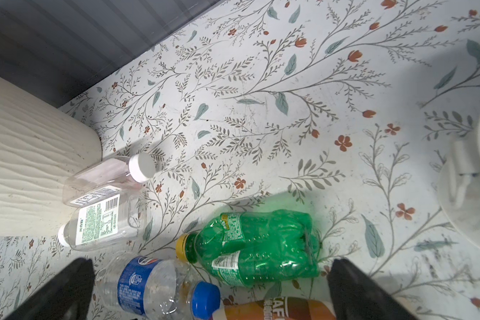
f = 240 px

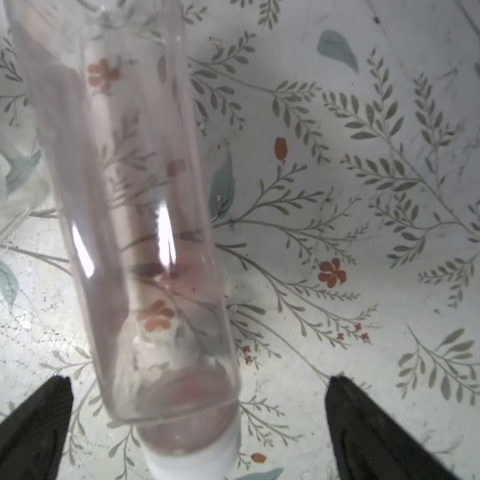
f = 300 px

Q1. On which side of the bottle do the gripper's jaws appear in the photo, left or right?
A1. right

